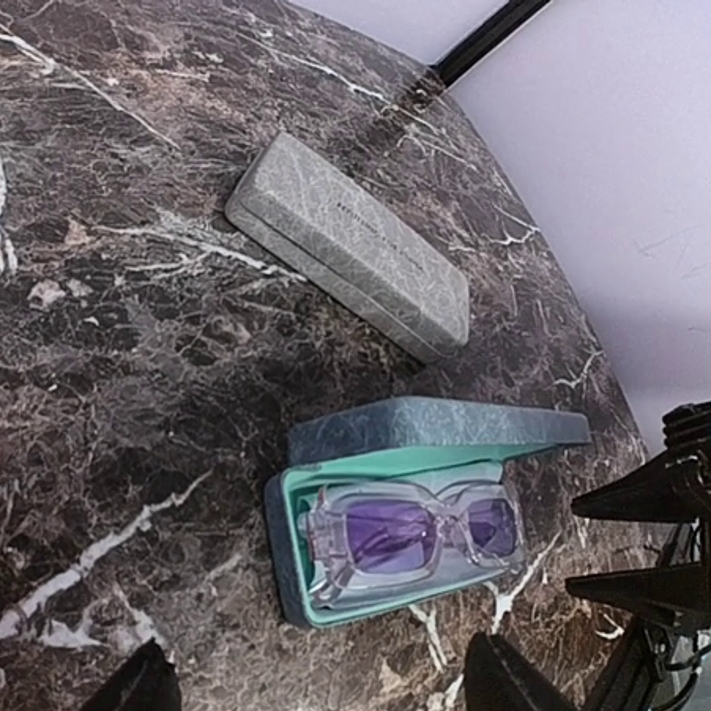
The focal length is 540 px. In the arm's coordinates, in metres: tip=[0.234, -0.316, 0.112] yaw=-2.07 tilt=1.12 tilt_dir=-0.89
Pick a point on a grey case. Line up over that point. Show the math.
Grey case: pixel (295, 204)
Going straight down, the gripper lands at: (140, 667)
Offset right in the picture ~ 0.034 m
Offset up in the picture ~ 0.215 m
Picture right, in the arm's axes = (cos(yaw), sin(yaw)) = (cos(-2.07), sin(-2.07)) = (-0.479, -0.878)
Picture up, in the arm's axes = (-sin(yaw), cos(yaw)) = (0.878, -0.479)
Move = offset right * picture right + offset up * picture up = 0.034 * (-0.479, -0.878) + 0.215 * (0.878, -0.479) = (0.172, -0.133) m
Target = tip + move = (0.234, -0.316) + (0.172, -0.133) = (0.406, -0.449) m
Distance to move = sqrt(0.172**2 + (-0.133)**2) = 0.217 m
Already lined up (within 0.02 m)? 0.217 >= 0.02, so no
